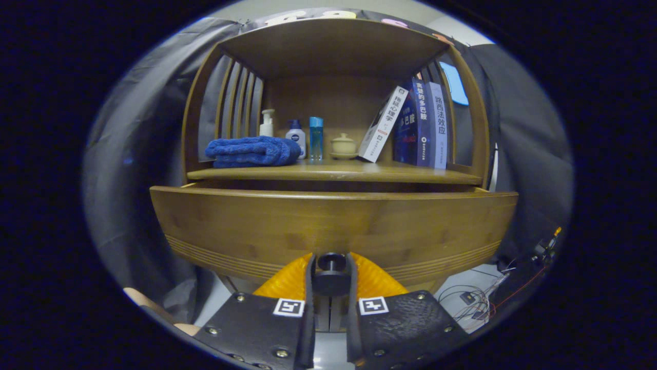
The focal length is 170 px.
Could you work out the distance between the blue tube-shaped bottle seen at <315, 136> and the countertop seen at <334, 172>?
approx 27.7 centimetres
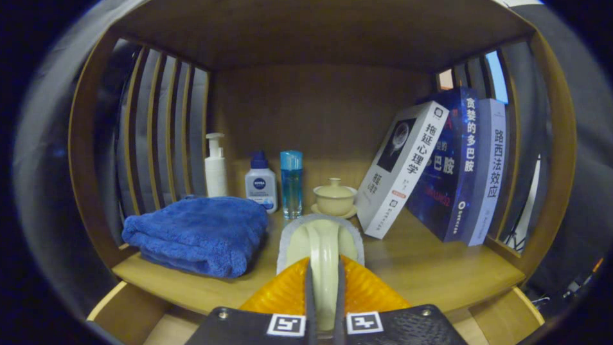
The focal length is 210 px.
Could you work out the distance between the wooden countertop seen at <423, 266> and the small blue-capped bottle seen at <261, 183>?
approx 30.8 centimetres
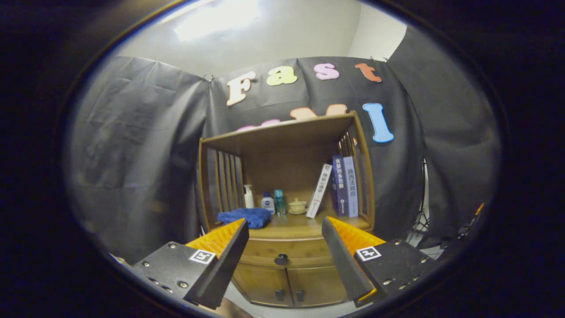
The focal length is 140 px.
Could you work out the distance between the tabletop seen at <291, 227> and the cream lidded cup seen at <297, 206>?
approx 15.5 centimetres
